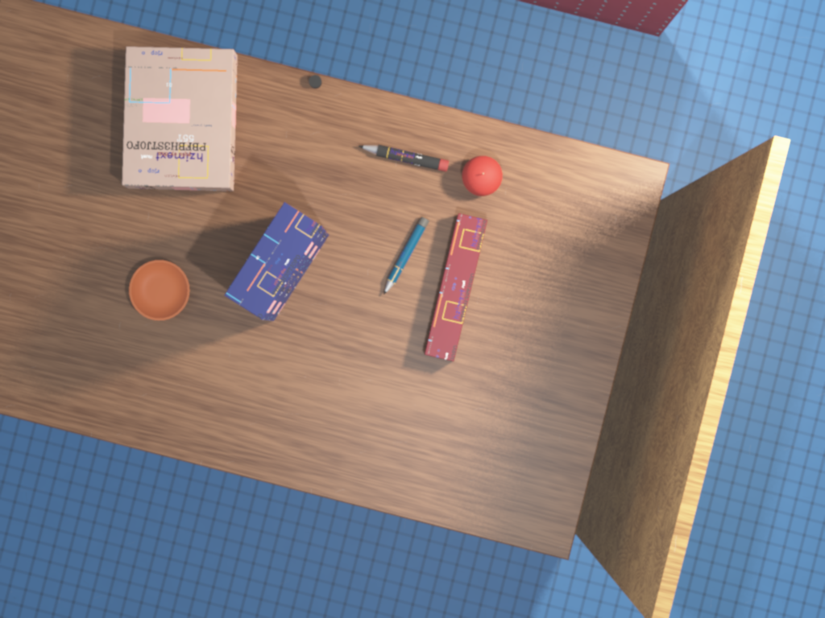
From the camera, how far is the box at column 180, row 118?

8.3 ft.

From the camera, how far is the marker at column 406, row 253?

8.4 ft.

I'm curious how wide the bowl is.

0.3 ft.

how wide the box at column 180, row 118 is?

0.5 ft.

Roughly how far is the bowl at column 159, row 290 from the box at column 180, row 118 in the actual scene?

0.8 ft.

